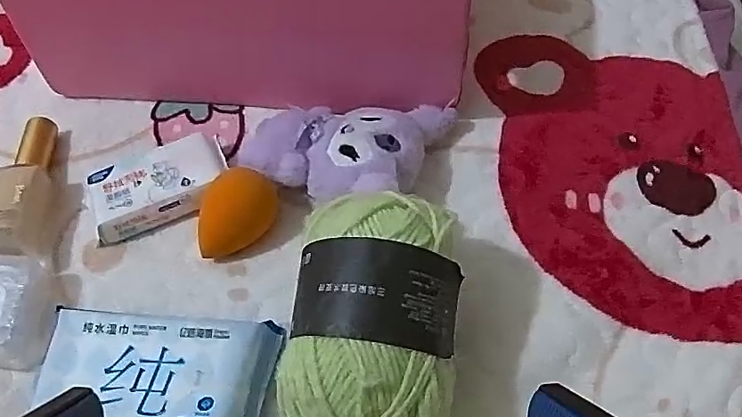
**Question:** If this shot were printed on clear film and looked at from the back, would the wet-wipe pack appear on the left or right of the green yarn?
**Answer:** right

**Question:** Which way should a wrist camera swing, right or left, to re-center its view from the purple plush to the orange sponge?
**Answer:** left

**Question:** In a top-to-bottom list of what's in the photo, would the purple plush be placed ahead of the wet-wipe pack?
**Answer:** yes

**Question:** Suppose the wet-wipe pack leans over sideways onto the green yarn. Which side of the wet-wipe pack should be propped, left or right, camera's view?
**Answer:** right

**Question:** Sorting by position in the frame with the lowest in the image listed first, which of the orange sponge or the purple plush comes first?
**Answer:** the orange sponge

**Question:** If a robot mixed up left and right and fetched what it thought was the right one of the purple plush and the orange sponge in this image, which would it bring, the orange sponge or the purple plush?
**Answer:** the orange sponge

